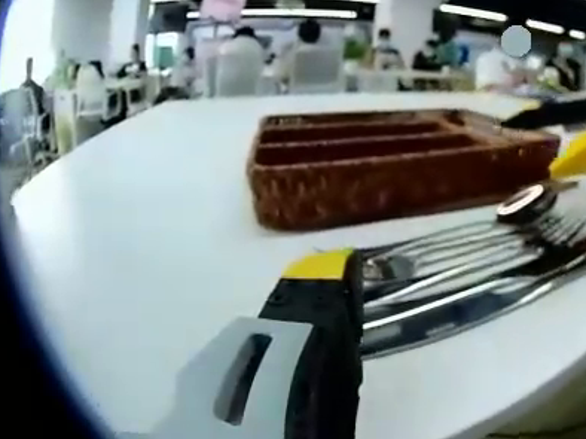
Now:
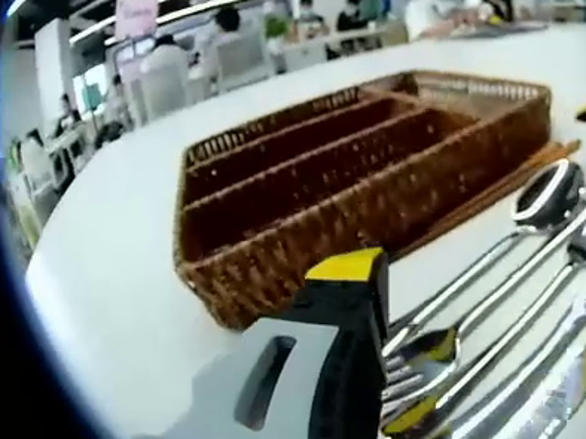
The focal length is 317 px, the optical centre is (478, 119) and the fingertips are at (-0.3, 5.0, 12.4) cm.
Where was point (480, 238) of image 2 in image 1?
[468, 218]
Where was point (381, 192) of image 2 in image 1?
[406, 169]
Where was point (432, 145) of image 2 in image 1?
[450, 149]
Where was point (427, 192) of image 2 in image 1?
[441, 180]
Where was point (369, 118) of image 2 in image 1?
[414, 130]
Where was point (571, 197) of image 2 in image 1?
[541, 208]
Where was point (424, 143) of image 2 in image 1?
[446, 147]
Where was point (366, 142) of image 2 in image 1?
[406, 141]
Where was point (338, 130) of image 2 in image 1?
[388, 131]
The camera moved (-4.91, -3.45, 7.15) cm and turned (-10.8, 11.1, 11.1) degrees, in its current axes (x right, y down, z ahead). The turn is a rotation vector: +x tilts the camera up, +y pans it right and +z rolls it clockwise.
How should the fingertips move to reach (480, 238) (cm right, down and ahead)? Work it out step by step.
Match in image 1: (468, 218)
Lens distortion: small
Without the rotation = (468, 218) rotated by (10.8, -11.1, -11.1) degrees = (421, 163)
Shift in y = 163 − 238 = -75 px
Pixels from centre = 163 − 119 = 44 px
Depth = (focal length × move down − pixels from centre × move ahead) ÷ shift = (317 × (-3.45) − 44 × 7.15) ÷ (-75) = (-1093.65 − 314.6) ÷ (-75) = -1408.25 ÷ (-75) = 18.8 cm
Right of the camera ≈ 0.1 cm
Down from the camera ≈ 7.4 cm
From the fingertips = (right, down, depth) − fingertips = (0.1, 7.4, 18.8) − (-0.3, 5.0, 12.4) = (0.4, 2.4, 6.4) cm
Between the fingers? no
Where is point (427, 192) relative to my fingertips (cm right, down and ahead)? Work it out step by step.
Match in image 1: (441, 180)
Lens distortion: small
Without the rotation = (441, 180) rotated by (10.8, -11.1, -11.1) degrees = (385, 133)
Shift in y = 133 − 192 = -59 px
Pixels from centre = 133 − 119 = 14 px
Depth = (focal length × move down − pixels from centre × move ahead) ÷ shift = (317 × (-3.45) − 14 × 7.15) ÷ (-59) = (-1093.65 − 100.1) ÷ (-59) = -1193.75 ÷ (-59) = 20.2 cm
Right of the camera ≈ -3.3 cm
Down from the camera ≈ 4.8 cm
From the fingertips = (right, down, depth) − fingertips = (-3.3, 4.8, 20.2) − (-0.3, 5.0, 12.4) = (-3.0, -0.2, 7.8) cm
Between the fingers? no
